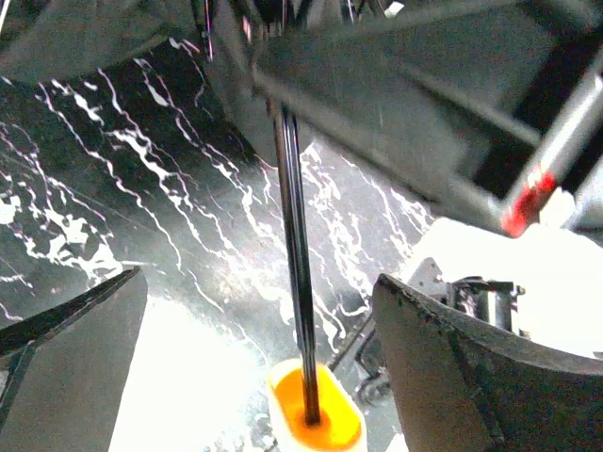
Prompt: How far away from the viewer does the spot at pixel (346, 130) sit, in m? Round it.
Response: 0.12

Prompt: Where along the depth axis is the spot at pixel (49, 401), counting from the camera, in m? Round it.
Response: 0.08

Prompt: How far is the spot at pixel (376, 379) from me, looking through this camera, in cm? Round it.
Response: 48

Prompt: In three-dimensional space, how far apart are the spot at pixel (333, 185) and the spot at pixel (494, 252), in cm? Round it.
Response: 35

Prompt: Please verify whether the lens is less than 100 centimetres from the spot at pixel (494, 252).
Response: yes

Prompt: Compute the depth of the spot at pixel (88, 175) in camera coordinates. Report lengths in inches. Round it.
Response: 14

